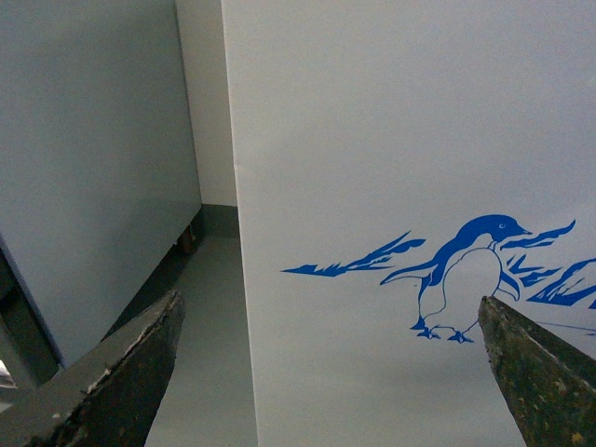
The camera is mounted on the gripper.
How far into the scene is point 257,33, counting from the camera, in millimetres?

228 millimetres

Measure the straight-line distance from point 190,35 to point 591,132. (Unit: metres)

0.775 metres

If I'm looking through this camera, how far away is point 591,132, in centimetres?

22.8 centimetres

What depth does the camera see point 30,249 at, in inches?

18.8 inches

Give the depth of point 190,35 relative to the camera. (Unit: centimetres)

78.5 centimetres

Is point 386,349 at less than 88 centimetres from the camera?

yes

